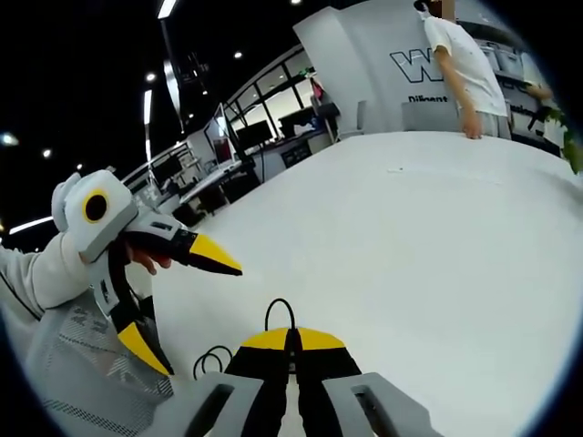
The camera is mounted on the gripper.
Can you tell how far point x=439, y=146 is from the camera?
404 millimeters
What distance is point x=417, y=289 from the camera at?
153 millimeters
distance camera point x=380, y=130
1620 millimeters
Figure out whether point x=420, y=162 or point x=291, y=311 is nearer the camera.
point x=291, y=311
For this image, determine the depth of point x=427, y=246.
186 millimeters
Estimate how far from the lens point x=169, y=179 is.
2631 millimeters
